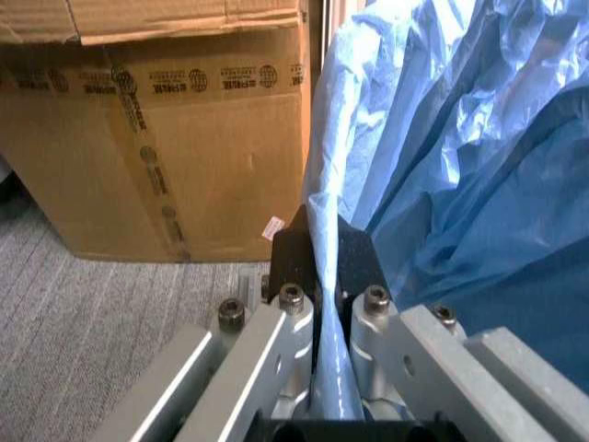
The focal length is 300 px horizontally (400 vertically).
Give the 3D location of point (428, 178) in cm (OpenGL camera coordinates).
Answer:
(9.4, 2.3, -20.4)

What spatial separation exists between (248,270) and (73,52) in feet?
1.271

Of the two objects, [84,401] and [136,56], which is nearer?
[136,56]

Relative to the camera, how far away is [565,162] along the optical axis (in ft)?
0.610

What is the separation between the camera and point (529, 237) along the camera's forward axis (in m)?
0.209

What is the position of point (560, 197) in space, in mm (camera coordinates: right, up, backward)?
(175, 12, -193)

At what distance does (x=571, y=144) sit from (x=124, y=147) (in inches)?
21.03

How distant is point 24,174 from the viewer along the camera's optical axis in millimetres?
531

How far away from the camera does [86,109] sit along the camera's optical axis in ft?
1.447

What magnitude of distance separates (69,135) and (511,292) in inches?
23.40

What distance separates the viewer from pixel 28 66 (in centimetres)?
40.9

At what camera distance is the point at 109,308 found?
586mm

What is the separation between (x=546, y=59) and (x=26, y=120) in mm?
634

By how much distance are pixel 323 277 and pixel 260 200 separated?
0.444 m

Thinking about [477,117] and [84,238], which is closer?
[477,117]

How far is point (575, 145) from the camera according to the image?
18.1 cm

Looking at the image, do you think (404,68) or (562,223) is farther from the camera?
(562,223)

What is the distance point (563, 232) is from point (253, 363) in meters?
0.227

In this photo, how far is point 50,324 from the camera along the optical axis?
57.0 cm

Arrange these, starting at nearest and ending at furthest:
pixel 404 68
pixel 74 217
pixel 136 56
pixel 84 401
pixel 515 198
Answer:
1. pixel 404 68
2. pixel 515 198
3. pixel 136 56
4. pixel 84 401
5. pixel 74 217

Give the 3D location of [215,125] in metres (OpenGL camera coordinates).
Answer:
(-0.117, 0.111, -0.456)

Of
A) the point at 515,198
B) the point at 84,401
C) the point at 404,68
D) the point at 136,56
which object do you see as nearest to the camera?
the point at 404,68

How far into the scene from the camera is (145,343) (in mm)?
543
